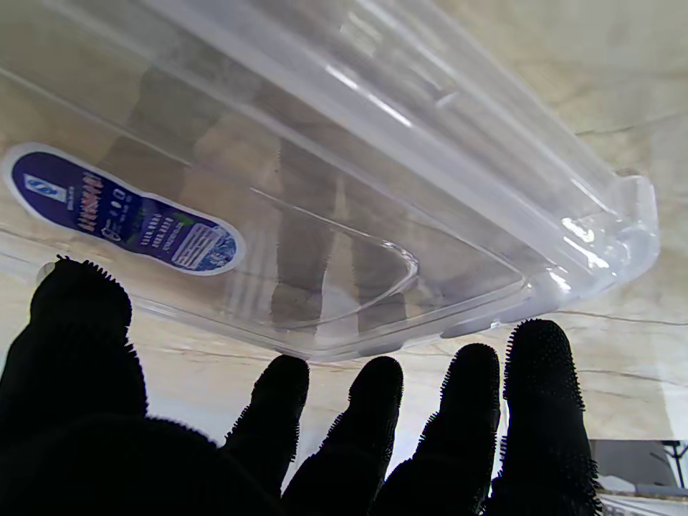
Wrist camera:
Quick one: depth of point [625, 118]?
73 millimeters

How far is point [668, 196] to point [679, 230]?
15 millimeters

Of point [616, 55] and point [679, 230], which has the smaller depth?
point [616, 55]

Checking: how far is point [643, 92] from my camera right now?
69 millimeters

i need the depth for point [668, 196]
88 millimeters

